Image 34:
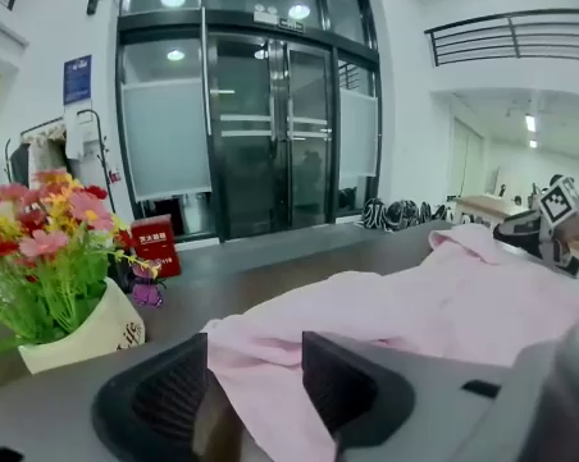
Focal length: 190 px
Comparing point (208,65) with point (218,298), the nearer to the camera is point (218,298).
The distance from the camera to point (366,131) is 2.80 m.
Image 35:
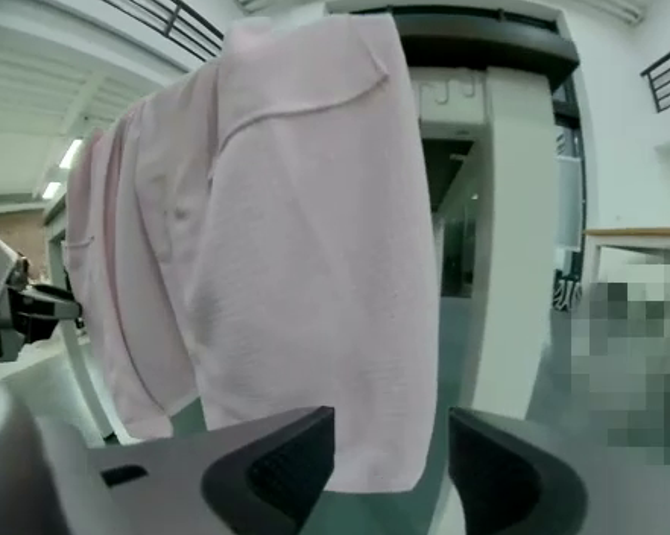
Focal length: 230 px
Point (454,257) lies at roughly 2.51 m from the camera.
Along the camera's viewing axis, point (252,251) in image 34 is 2.09 m out.
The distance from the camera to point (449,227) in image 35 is 2.51 m.
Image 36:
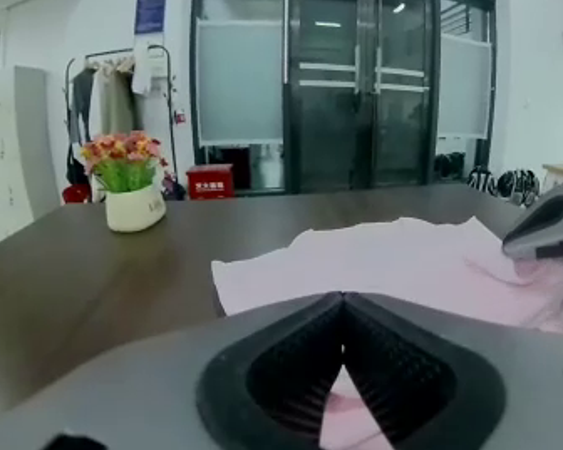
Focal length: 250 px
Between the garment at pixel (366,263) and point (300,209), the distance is 0.25 m.
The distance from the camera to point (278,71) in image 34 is 1.91 m.
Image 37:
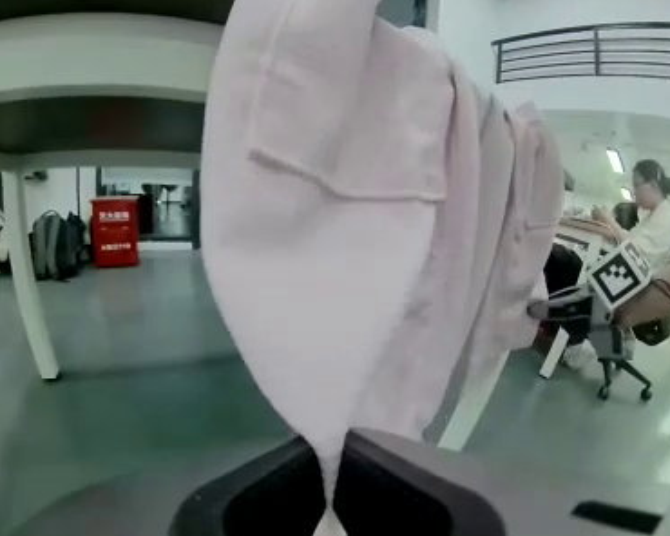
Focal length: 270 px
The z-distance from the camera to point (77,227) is 1.59 m.
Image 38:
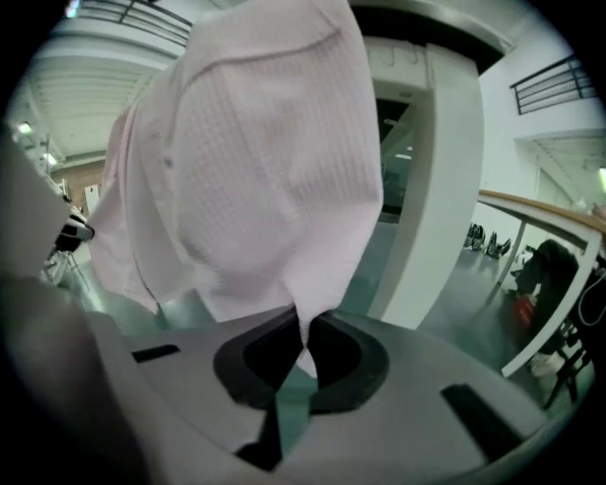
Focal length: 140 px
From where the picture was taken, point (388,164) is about 2.15 m away.
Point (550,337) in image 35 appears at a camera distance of 1.20 m.
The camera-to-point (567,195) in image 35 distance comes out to 1.93 m.
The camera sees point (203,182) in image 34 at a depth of 2.00 m.
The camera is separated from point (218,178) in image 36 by 2.02 m.
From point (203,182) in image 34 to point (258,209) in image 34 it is 0.74 m.
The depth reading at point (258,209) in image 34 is 2.36 m.
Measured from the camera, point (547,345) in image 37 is 1.54 m away.
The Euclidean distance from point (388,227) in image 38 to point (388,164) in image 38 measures 1.13 m.
